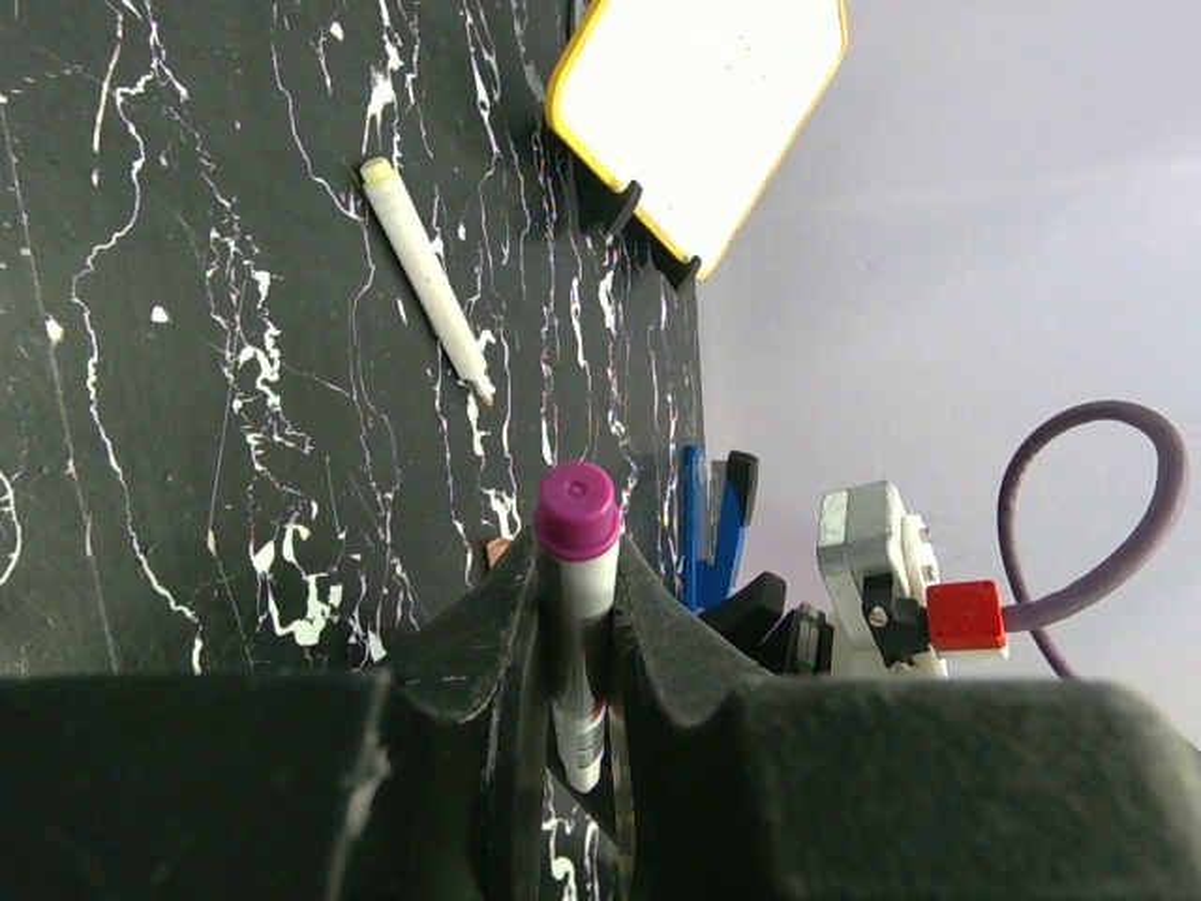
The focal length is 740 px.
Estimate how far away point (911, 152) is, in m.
0.641
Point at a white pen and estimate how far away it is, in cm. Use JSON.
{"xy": [389, 198], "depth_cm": 25.7}
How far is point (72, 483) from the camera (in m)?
0.165
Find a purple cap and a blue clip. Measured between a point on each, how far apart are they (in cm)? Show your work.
Purple cap: at (577, 517), depth: about 10.1 cm
Blue clip: at (706, 577), depth: about 64.5 cm
Gap in the image plane: about 14.4 cm
Depth gap = 64.5 - 10.1 = 54.4 cm
Straight-line distance = sqrt(gap in the image plane^2 + depth gap^2) = sqrt(14.4^2 + 54.4^2) = 56.3 cm
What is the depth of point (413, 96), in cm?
28.6
